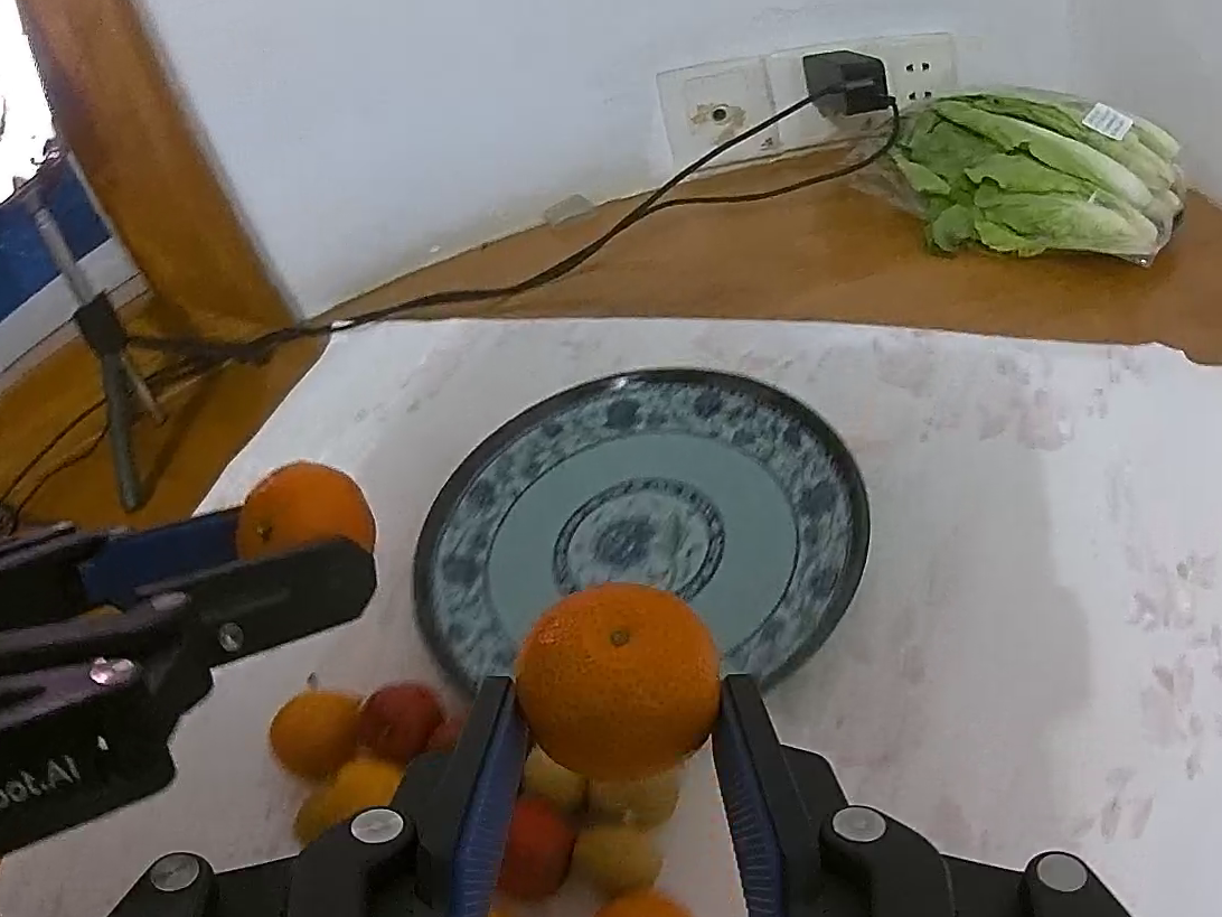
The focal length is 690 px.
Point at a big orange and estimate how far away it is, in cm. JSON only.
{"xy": [618, 673], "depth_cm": 10.6}
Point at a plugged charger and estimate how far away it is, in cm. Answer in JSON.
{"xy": [847, 82], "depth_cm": 39.8}
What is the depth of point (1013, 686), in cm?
19.9
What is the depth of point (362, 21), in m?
0.369
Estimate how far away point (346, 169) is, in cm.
44.6
